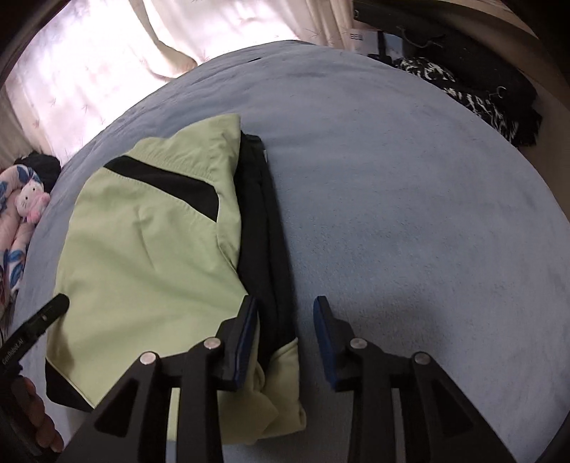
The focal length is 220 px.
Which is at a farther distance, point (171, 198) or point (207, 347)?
point (171, 198)

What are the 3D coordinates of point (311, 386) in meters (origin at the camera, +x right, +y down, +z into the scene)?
(0.014, 0.081, 0.105)

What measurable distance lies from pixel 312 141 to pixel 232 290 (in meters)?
0.17

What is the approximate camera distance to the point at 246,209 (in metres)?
0.16

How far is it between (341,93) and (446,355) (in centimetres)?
34.0

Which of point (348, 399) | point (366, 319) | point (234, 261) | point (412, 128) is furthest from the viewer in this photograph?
point (412, 128)

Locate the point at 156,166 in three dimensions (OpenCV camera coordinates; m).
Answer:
(-0.136, -0.083, 0.190)

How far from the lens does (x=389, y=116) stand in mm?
211

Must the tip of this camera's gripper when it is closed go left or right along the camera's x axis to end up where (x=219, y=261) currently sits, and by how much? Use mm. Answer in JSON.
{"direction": "left", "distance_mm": 45}

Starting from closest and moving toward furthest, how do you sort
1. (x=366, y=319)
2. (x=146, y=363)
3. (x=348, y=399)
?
(x=146, y=363) < (x=348, y=399) < (x=366, y=319)

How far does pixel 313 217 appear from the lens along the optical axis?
16.5 centimetres

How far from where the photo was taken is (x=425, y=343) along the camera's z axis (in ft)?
0.33

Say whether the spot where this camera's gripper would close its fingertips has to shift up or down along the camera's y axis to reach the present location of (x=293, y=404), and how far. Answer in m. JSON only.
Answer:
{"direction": "down", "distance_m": 0.048}

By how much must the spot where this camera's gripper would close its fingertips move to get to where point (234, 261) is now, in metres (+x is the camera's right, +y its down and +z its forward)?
(-0.035, -0.026, 0.010)

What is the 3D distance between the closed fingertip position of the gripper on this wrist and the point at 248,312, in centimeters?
3.6

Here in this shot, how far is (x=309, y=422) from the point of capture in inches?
3.68

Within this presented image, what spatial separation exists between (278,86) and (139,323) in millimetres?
410

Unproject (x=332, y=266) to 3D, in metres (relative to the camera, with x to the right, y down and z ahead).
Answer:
(0.030, 0.014, 0.142)

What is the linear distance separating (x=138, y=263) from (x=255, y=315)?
0.11 m

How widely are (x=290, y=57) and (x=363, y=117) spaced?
1.298 ft

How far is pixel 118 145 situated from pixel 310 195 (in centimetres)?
56.2

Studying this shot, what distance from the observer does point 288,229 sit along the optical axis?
6.49 inches

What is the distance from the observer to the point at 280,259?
0.15 metres

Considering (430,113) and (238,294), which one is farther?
(430,113)

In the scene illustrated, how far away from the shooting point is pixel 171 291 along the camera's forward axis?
0.14m

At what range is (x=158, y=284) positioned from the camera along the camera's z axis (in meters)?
0.14

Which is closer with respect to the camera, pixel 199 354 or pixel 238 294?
pixel 199 354
